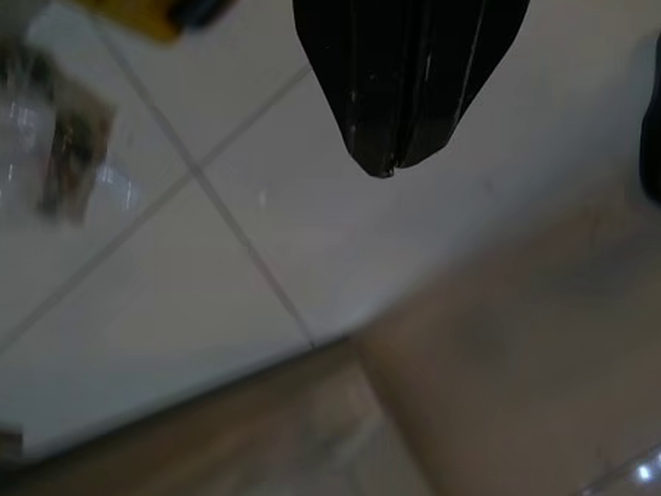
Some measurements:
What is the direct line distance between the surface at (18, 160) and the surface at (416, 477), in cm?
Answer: approximately 67.7 cm
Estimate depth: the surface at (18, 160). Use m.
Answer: approximately 0.819 m
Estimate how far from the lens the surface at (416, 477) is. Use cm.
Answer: approximately 66.3 cm
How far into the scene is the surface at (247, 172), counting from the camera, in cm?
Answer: approximately 76.3 cm
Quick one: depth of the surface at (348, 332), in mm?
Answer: approximately 720 mm
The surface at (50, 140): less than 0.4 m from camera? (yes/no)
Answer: no
